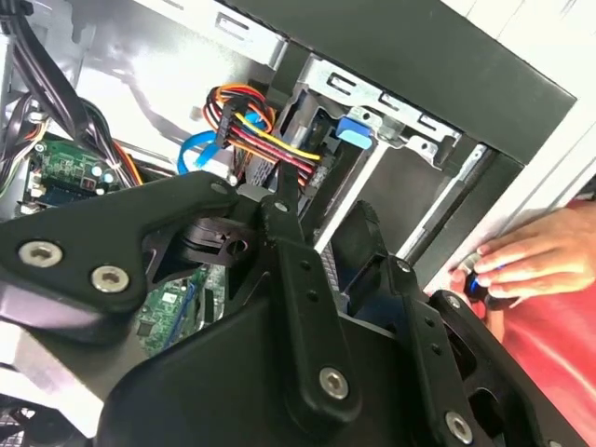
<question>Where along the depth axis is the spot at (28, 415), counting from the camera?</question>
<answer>Depth: 0.341 m.</answer>
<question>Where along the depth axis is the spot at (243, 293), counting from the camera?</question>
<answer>Depth: 0.108 m.</answer>
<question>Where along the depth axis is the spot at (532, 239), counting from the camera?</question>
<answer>Depth: 0.420 m.</answer>
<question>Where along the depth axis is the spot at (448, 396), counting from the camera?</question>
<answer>Depth: 0.074 m.</answer>
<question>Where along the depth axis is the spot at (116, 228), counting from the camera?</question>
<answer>Depth: 0.079 m.</answer>
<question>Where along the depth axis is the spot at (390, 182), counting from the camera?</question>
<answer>Depth: 0.272 m.</answer>
